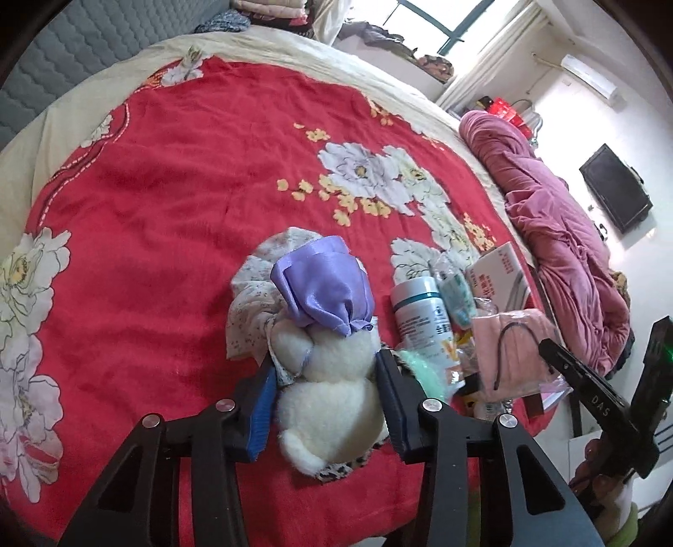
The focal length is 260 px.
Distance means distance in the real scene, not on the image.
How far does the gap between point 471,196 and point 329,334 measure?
63.8cm

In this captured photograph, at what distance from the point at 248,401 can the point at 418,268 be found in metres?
0.26

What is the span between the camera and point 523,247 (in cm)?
64.4

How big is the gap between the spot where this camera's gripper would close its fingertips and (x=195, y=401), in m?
0.09

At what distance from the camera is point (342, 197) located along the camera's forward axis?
0.984 feet

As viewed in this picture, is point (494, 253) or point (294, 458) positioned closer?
point (294, 458)

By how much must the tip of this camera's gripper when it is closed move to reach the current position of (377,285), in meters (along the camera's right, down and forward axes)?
(0.044, -0.037, 0.120)

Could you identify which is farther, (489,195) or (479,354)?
(489,195)

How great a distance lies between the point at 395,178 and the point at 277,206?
0.822 ft

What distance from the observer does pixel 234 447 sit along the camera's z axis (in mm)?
61

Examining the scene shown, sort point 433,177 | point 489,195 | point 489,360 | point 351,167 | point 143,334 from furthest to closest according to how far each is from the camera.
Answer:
point 489,195 → point 433,177 → point 351,167 → point 489,360 → point 143,334

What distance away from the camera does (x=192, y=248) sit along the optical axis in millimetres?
177

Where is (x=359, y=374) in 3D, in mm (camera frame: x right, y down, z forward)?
(12, 38, 110)

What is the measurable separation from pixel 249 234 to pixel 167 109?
0.26 m

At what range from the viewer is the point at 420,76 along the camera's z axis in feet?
6.84

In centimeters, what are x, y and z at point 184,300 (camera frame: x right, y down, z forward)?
(-10.1, 0.8, 15.8)

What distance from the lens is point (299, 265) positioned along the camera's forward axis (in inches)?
4.28

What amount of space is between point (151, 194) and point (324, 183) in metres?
0.20

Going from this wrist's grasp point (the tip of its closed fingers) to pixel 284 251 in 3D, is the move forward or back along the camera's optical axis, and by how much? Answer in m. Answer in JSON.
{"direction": "forward", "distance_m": 0.025}

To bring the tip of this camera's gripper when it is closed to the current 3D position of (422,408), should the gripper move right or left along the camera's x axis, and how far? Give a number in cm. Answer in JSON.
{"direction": "right", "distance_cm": 2.9}

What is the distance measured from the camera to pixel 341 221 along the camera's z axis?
277 millimetres

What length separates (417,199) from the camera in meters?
0.40

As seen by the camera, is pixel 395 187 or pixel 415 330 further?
pixel 395 187

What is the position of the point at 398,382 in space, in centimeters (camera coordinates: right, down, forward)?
(2.6, 3.6, 9.2)

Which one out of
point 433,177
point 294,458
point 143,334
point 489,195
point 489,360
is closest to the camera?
point 294,458

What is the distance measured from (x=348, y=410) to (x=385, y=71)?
123.49 inches

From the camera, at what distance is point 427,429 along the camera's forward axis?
0.225 feet
